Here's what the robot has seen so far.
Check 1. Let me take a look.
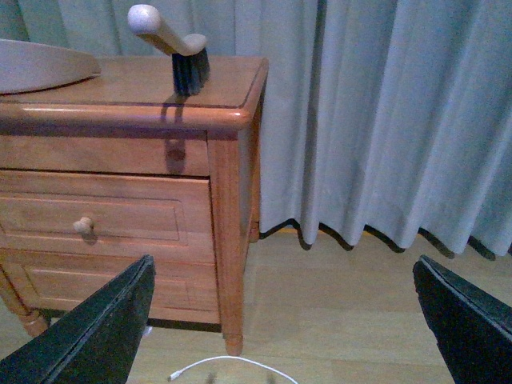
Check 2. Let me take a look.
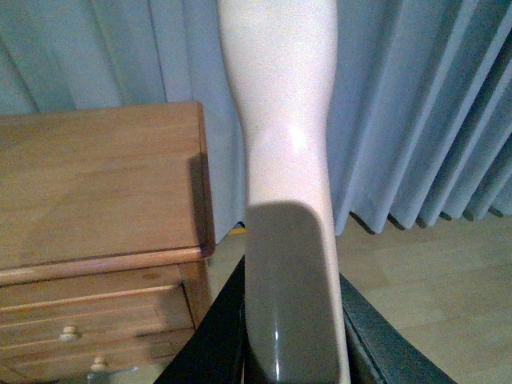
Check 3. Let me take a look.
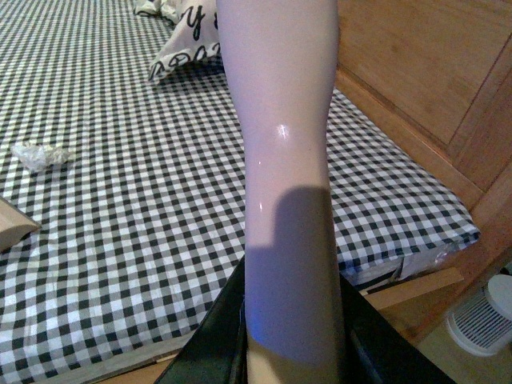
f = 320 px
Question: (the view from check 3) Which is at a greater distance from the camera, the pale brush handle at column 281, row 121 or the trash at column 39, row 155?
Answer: The trash.

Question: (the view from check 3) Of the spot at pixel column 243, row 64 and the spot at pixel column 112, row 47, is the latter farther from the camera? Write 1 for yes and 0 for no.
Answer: 1

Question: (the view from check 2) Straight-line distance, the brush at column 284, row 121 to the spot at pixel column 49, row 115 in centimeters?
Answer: 71.0 centimetres.

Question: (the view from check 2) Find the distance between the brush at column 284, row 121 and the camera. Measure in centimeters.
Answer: 8.3 centimetres.

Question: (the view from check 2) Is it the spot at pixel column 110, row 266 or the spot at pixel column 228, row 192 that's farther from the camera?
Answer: The spot at pixel column 228, row 192.

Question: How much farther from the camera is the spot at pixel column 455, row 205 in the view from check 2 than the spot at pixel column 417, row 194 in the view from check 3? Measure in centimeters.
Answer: 72.6 centimetres.

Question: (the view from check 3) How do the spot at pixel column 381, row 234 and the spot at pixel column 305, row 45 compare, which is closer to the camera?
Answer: The spot at pixel column 305, row 45.

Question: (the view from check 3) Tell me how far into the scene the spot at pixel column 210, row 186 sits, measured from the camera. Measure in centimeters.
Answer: 47.7 centimetres.

